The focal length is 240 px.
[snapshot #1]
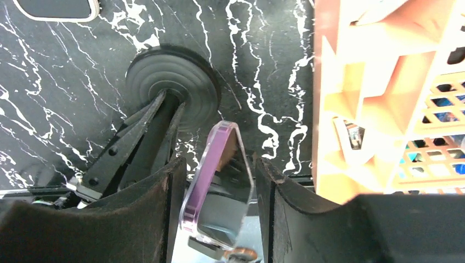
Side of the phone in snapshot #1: left.
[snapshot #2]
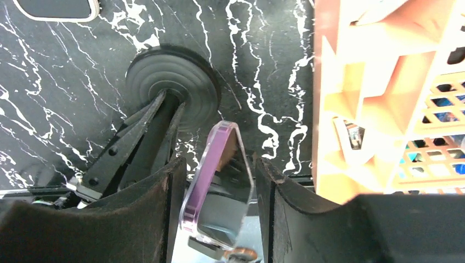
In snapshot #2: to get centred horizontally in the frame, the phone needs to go right.
